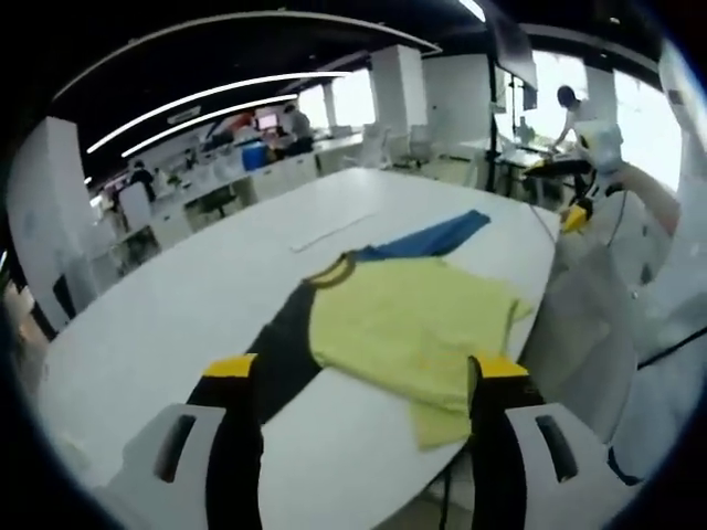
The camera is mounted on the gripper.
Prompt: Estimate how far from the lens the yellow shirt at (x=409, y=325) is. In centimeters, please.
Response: 37.1 centimeters

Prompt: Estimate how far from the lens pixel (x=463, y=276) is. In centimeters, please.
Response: 45.2 centimeters

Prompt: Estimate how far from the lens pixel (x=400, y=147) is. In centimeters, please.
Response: 360.0 centimeters

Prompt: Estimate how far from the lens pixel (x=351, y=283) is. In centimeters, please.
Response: 48.2 centimeters

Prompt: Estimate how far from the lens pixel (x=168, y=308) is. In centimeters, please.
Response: 46.7 centimeters

